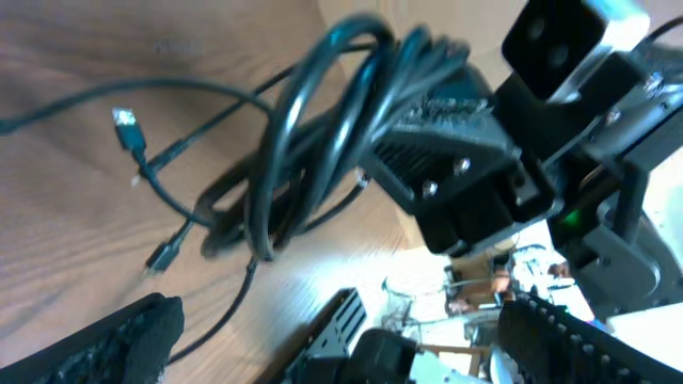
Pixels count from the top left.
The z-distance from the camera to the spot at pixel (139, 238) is 34.0 cm.
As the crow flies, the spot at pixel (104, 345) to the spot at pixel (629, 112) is 25.5 cm.
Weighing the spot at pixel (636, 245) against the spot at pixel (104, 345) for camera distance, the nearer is the spot at pixel (104, 345).
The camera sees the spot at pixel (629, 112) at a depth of 19.4 cm.
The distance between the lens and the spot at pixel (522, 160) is 17.6 cm.
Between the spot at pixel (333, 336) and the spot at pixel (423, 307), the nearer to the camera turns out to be the spot at pixel (333, 336).
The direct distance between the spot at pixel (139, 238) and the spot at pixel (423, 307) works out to 301.7 cm.
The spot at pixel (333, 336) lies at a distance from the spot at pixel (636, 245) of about 40.0 cm.
